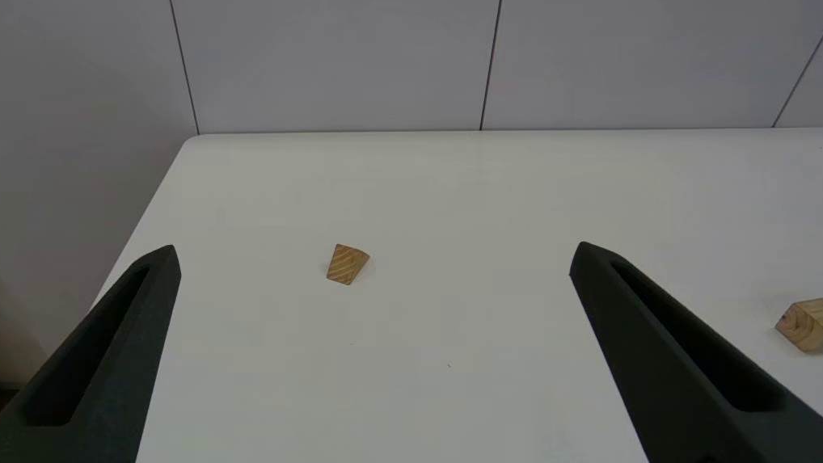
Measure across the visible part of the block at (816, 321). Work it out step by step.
True span ≈ 3.7 cm
Edge pixels: (813, 300), (820, 347)
Span in pixels = √((820 − 813)² + (347 − 300)²) = 48 px
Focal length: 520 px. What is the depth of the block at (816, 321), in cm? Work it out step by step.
Depth = focal length × true span / span in pixels = 520 × 3.7 / 48 = 40.1 cm
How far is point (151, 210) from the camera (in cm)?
59.1
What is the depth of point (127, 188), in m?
0.802
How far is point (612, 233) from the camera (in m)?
0.542
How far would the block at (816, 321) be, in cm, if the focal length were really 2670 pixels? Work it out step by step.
Depth = focal length × true span / span in pixels = 2670 × 3.7 / 48 = 205.8 cm
